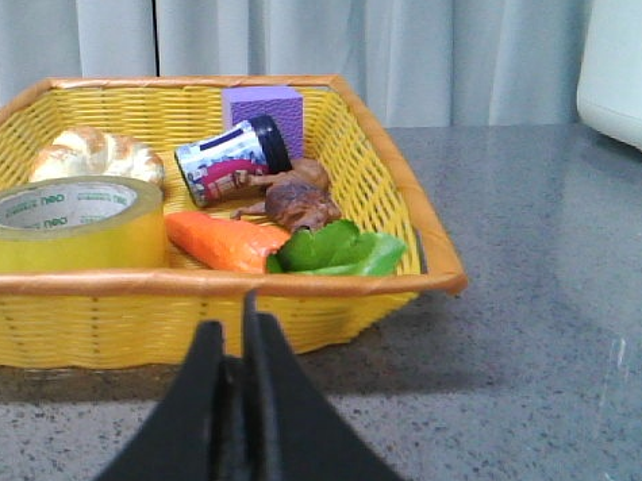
Nearer to the end effector: the yellow basket @ 89,320 or the tape @ 92,230?
Should be the yellow basket.
By how much should the gripper move forward to bring its tips level with the carrot @ 225,243?
23 centimetres ahead.
